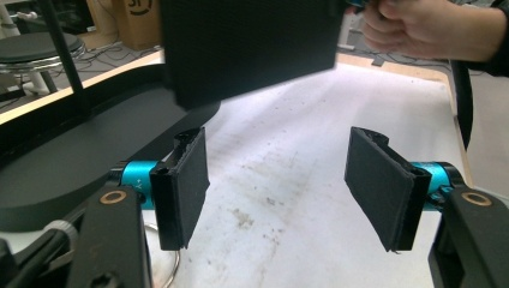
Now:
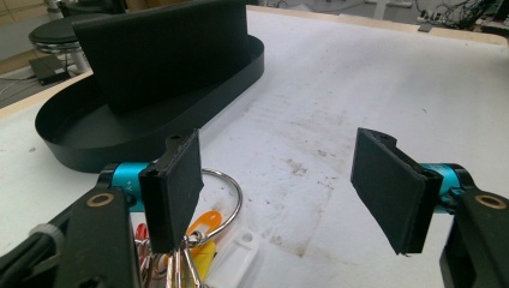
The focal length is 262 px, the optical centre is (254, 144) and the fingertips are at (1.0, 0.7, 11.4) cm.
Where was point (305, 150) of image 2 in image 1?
[253, 198]
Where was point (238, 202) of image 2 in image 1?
[177, 263]
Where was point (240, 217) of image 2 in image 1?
[177, 283]
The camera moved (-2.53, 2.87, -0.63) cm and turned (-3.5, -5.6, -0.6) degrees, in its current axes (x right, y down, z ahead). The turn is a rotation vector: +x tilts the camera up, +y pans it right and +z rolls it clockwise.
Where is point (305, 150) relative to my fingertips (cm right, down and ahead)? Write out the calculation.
Same point in image 1: (253, 198)
Lens distortion: small
Without the rotation = (253, 198) rotated by (3.5, 5.6, 0.6) degrees = (278, 182)
Disparity in y = 182 - 150 = 32 px
Pixels from centre = 182 - 144 = 38 px
Depth = (focal length * move down - pixels from centre * move ahead) / disparity = (262 * 2.87 - 38 * (-0.63)) / 32 = (751.94 - (-23.94)) / 32 = 775.88 / 32 = 24.2 cm
Right of the camera = (x - centre x) * depth / focal length = (305 - 254) * 24.2 / 262 = 4.7 cm
Down from the camera = (y - centre y) * depth / focal length = (150 - 144) * 24.2 / 262 = 0.6 cm
From the fingertips = (right, down, depth) - fingertips = (4.7, 0.6, 24.2) - (1.0, 0.7, 11.4) = (3.7, -0.1, 12.8) cm
Between the fingers? no
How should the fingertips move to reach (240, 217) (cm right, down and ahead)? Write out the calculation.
Same point in image 1: (177, 283)
Lens distortion: small
Without the rotation = (177, 283) rotated by (3.5, 5.6, 0.6) degrees = (205, 260)
Disparity in y = 260 - 217 = 43 px
Pixels from centre = 260 - 144 = 116 px
Depth = (focal length * move down - pixels from centre * move ahead) / disparity = (262 * 2.87 - 116 * (-0.63)) / 43 = (751.94 - (-73.08)) / 43 = 825.02 / 43 = 19.2 cm
Right of the camera = (x - centre x) * depth / focal length = (240 - 254) * 19.2 / 262 = -1.0 cm
Down from the camera = (y - centre y) * depth / focal length = (217 - 144) * 19.2 / 262 = 5.3 cm
From the fingertips = (right, down, depth) - fingertips = (-1.0, 5.3, 19.2) - (1.0, 0.7, 11.4) = (-2.0, 4.6, 7.8) cm
Between the fingers? no
